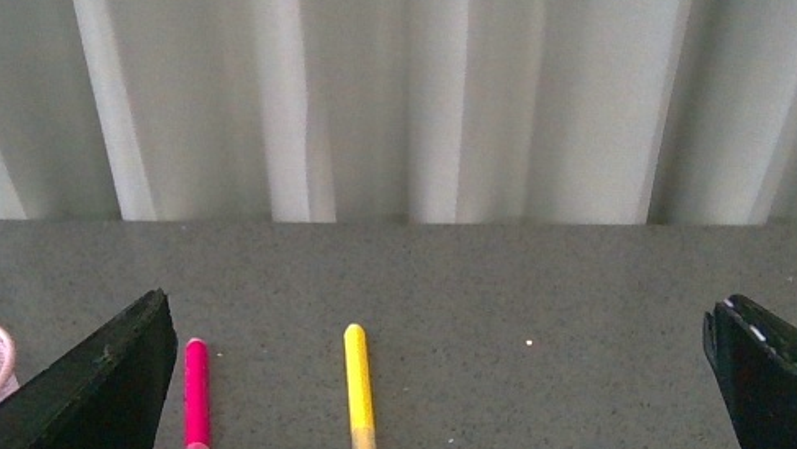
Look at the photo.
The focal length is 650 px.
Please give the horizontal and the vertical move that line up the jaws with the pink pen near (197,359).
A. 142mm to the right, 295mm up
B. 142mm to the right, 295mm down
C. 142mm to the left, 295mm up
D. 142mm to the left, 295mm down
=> D.
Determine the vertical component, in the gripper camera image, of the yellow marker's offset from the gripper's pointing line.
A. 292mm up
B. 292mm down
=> B.
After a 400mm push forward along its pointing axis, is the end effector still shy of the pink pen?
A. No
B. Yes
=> A.
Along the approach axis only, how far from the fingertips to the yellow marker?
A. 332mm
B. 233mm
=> B.
